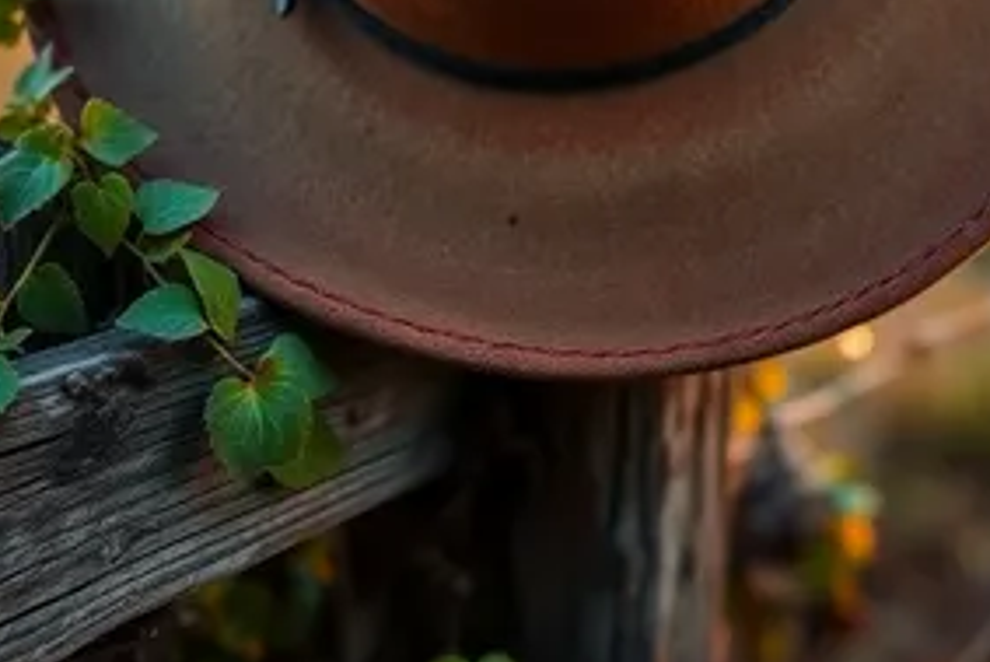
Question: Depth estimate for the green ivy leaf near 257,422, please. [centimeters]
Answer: It's roughly 72.7 centimeters from the lens.

